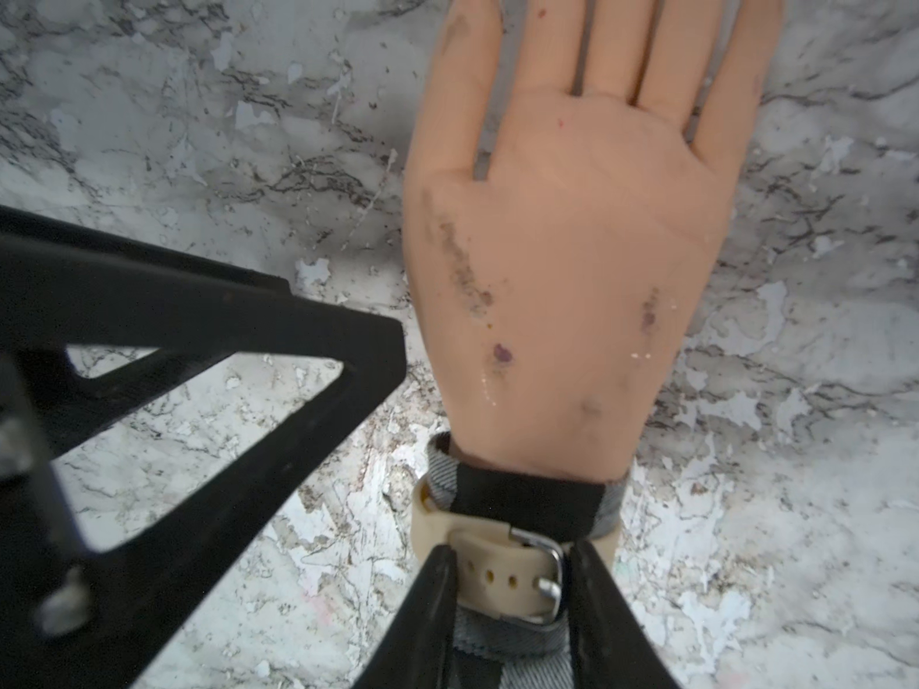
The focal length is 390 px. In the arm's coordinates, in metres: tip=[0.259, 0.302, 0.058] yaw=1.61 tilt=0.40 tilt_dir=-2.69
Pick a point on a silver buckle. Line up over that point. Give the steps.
Silver buckle: at (547, 588)
Spot straight below the gripper: (504, 570)
Gap right in the picture: about 0.010 m
Gap up in the picture: about 0.004 m
Picture right, in the arm's axes = (cos(yaw), sin(yaw)) = (cos(1.61), sin(1.61)) = (-0.039, 0.999)
Picture up, in the arm's axes = (-sin(yaw), cos(yaw)) = (-0.999, -0.039)
Move = gap right * picture right + gap up * picture up = 0.010 * (-0.039, 0.999) + 0.004 * (-0.999, -0.039) = (-0.004, 0.010) m
Target = tip + move = (0.259, 0.302) + (-0.004, 0.010) = (0.255, 0.312) m
Distance to move = sqrt((-0.004)^2 + 0.010^2) = 0.011 m
Already lined up (within 0.02 m)? 0.011 < 0.02, so yes
